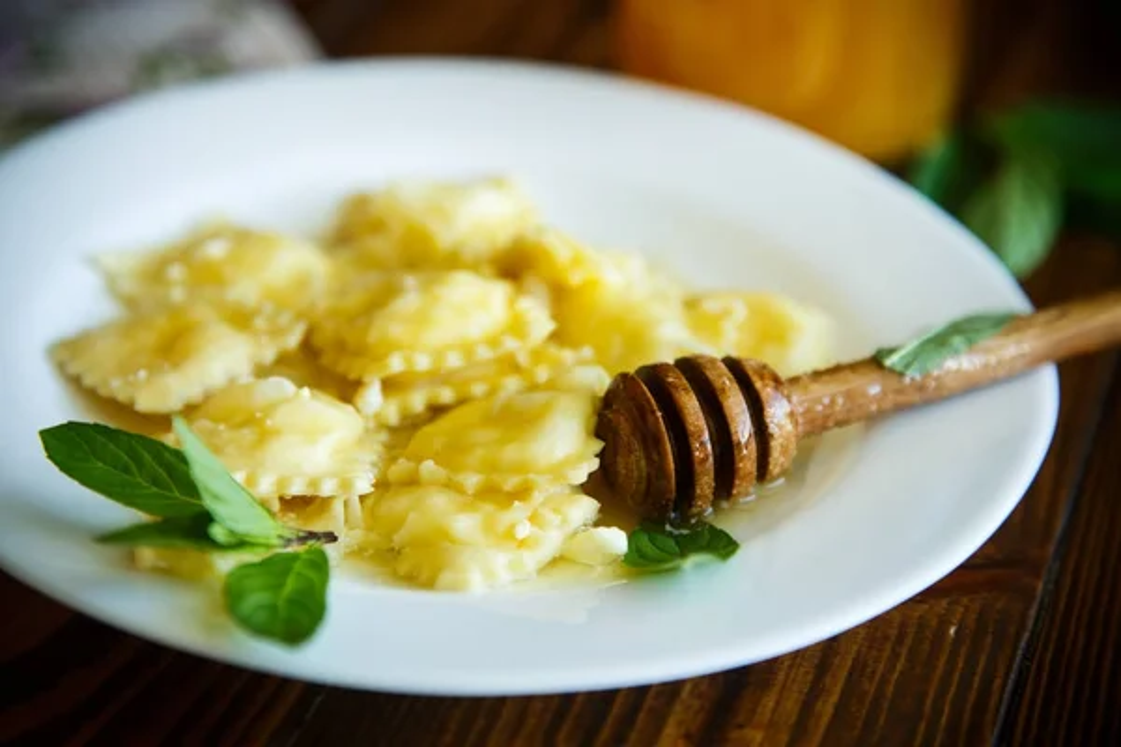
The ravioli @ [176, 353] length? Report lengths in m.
0.05 meters
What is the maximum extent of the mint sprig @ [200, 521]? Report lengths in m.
0.06 meters
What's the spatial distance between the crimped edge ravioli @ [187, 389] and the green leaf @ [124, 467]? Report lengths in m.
0.06 meters
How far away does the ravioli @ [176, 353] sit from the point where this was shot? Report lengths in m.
0.42 meters
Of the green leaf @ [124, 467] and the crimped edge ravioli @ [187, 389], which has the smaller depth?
the green leaf
